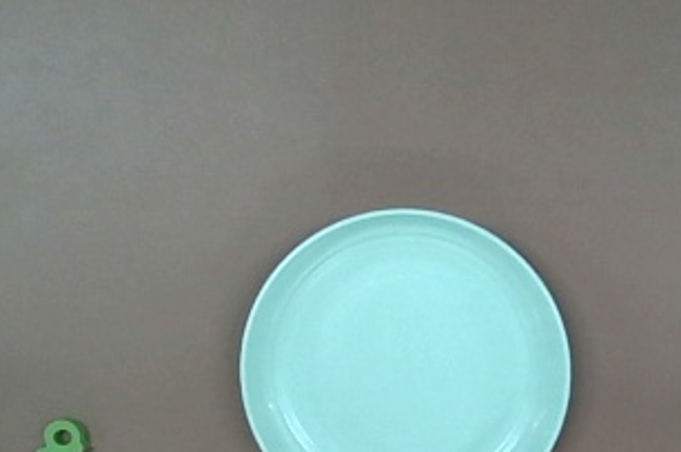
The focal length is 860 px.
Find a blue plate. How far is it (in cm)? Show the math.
Position in the image: (404, 362)
Endpoints: (240, 372), (568, 372)
Size in pixels = 568 - 240 = 328 px
Real size ≈ 19.8 cm
Depth = focal length · real size / size in pixels = 860 · 19.8 / 328 = 51.9 cm
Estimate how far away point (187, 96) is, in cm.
51.4
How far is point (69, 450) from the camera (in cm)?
54.8
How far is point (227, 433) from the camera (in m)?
0.550
